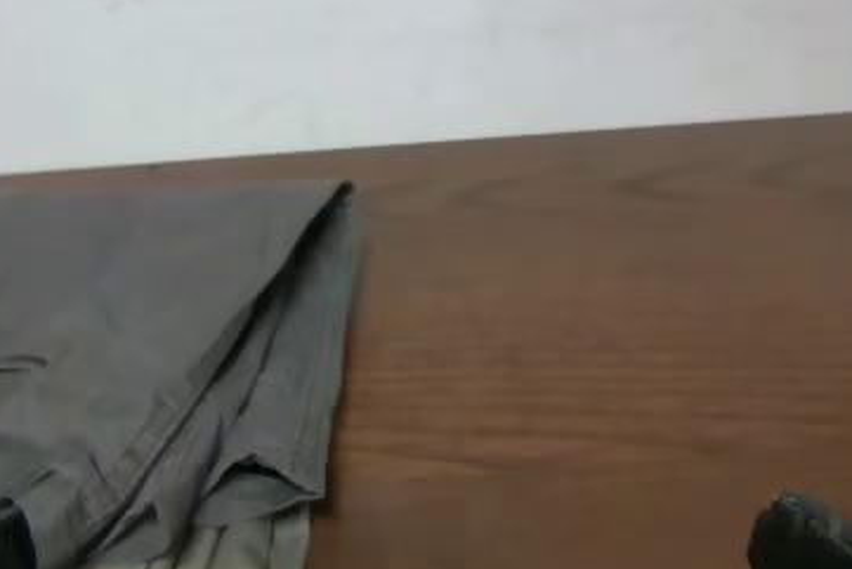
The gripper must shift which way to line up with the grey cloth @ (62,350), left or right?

Left

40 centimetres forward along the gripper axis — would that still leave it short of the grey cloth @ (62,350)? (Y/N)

N

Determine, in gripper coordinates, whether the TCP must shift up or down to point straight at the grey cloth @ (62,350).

Down

